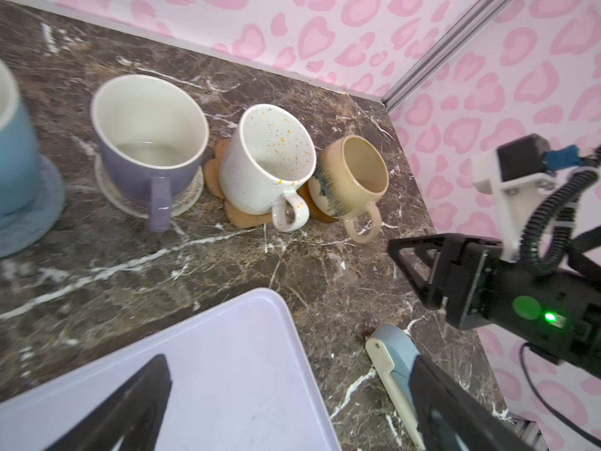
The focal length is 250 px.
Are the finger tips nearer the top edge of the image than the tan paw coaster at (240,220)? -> Nope
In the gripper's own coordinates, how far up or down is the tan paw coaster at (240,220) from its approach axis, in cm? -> down by 5.0
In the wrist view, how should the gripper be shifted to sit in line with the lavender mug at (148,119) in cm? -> left by 13.7, then up by 6.2
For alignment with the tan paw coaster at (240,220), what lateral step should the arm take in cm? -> left by 5.6
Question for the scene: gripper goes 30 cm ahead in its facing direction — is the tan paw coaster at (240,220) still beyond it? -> Nope
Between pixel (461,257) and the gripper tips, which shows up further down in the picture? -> The gripper tips
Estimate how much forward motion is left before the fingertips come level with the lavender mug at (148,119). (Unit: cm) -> 21.3
